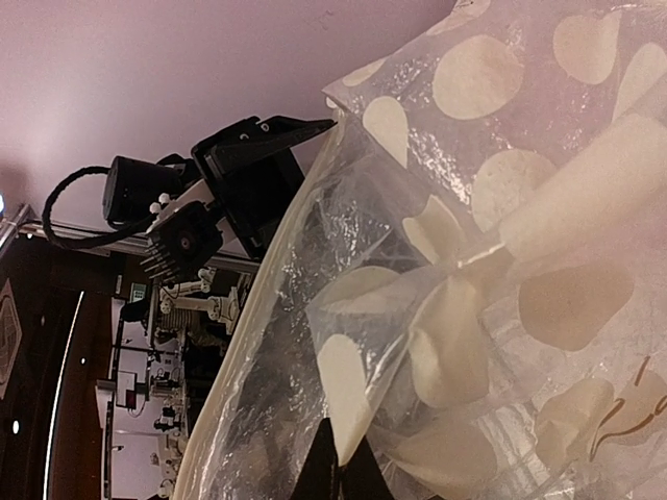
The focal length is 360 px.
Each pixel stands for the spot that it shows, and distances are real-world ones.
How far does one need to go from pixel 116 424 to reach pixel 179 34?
12.303 ft

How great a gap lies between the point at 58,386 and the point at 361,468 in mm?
4467

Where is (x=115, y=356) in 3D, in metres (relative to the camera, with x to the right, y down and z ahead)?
(-2.373, 1.171, 3.210)

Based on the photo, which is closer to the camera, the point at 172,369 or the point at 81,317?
the point at 172,369

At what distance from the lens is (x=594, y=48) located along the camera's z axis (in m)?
0.113

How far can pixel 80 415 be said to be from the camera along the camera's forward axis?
2.957 m

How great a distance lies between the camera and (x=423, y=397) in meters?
0.089

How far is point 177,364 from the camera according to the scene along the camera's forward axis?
3.444 metres

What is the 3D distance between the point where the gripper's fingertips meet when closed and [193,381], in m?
3.784

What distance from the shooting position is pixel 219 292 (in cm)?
141.1

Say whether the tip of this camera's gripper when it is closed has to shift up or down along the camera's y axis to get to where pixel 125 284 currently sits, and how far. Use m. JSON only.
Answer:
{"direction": "down", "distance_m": 0.045}

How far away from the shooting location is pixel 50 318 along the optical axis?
3.372 meters

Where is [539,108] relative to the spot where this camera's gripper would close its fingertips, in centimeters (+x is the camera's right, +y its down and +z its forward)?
(8.5, -11.1, 3.2)

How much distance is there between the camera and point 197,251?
0.206m

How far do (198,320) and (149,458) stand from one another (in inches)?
62.01

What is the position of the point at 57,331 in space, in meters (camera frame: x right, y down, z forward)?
(-3.384, 1.020, 3.341)

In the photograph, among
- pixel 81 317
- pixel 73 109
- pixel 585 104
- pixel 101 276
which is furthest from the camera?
pixel 81 317

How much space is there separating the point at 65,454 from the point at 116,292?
3.561 metres

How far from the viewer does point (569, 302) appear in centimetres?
10.4

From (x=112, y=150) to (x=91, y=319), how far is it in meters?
4.274

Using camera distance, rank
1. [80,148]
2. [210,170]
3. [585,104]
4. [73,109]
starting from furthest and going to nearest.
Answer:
[80,148], [73,109], [210,170], [585,104]

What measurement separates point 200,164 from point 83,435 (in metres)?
4.273

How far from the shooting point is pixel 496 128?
0.133 metres

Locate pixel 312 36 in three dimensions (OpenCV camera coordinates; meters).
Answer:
(-0.044, -0.400, 0.591)

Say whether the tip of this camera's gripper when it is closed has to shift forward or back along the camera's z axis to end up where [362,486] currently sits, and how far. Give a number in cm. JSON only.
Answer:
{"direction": "back", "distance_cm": 3.4}

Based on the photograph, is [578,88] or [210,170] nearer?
[578,88]
